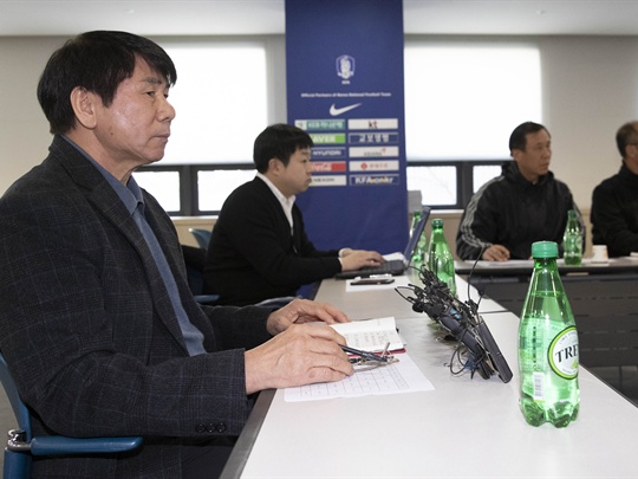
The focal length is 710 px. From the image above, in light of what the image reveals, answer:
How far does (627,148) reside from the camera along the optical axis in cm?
445

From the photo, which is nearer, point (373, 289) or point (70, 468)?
point (70, 468)

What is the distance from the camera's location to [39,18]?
6.45 m

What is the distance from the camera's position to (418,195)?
522 cm

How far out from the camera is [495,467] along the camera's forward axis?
2.93ft

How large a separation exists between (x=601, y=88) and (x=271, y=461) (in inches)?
288

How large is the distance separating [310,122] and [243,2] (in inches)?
46.9

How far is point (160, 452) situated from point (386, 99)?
494cm

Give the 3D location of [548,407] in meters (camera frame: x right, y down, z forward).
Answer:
(0.34, 0.25, 1.04)

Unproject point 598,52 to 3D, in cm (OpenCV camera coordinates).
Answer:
(290, -194, 737)

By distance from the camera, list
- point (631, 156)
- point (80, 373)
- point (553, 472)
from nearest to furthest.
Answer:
point (553, 472) → point (80, 373) → point (631, 156)

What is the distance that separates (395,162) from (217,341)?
428cm

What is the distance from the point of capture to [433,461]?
3.04 feet

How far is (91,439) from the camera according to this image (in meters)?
1.19

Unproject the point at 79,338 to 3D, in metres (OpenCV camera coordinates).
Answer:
(-0.40, 0.17, 1.20)

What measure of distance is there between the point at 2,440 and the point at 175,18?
4269 mm

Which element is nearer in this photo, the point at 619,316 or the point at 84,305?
the point at 84,305

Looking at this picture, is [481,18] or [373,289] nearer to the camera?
[373,289]

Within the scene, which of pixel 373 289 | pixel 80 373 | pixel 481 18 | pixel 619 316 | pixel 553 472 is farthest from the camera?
pixel 481 18

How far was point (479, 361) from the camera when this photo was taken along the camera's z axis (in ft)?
4.35

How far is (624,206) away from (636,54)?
3684 millimetres

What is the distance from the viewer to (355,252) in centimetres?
359

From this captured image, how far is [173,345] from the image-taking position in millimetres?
1499
